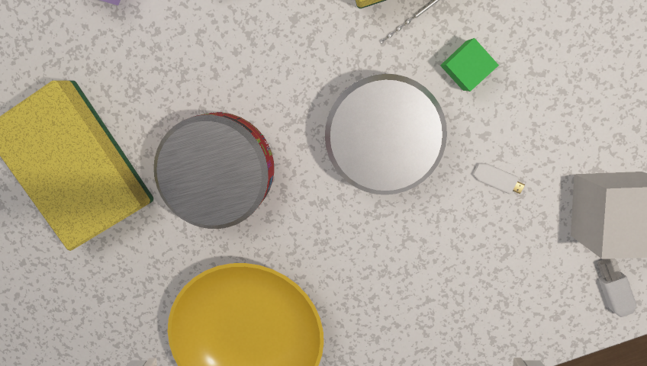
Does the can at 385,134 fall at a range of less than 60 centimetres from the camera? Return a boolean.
true
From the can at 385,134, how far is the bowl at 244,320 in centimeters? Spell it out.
twenty centimetres
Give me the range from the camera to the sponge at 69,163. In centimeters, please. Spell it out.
thirty-six centimetres
